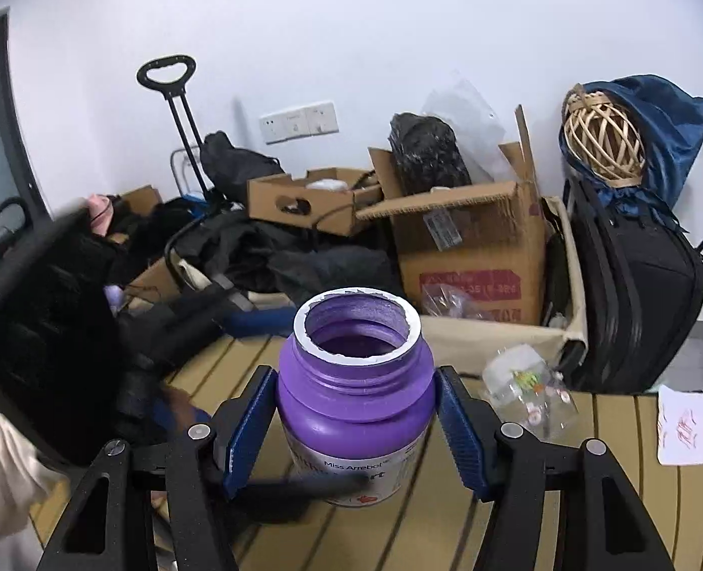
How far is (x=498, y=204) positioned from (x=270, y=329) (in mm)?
343

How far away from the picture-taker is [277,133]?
817mm

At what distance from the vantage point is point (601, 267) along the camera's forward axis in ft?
0.885

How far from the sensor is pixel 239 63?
695mm

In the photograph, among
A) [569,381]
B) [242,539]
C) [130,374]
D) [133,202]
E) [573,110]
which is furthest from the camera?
[133,202]

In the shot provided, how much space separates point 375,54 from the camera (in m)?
0.582

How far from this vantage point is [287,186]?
0.480 metres

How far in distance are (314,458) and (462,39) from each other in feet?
2.498

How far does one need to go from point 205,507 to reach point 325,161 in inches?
34.32

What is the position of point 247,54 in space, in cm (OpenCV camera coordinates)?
(-30.1, -66.7, 67.0)

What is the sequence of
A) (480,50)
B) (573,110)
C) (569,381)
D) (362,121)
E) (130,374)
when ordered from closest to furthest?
(130,374), (569,381), (573,110), (480,50), (362,121)

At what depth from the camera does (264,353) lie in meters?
0.392

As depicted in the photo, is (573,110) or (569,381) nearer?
(569,381)

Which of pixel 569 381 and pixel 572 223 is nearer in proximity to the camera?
pixel 569 381

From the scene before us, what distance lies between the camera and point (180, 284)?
65.1 cm

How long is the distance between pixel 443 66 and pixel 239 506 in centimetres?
77.4

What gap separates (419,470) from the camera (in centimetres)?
23.7

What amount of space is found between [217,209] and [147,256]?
0.250m

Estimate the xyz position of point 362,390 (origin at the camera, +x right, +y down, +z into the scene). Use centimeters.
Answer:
(0.3, 3.2, 8.9)

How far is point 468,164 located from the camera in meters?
0.571

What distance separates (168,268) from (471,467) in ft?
2.417

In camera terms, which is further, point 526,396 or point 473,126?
point 473,126

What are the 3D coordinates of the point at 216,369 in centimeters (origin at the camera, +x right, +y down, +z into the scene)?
(-18.5, 11.4, 38.5)
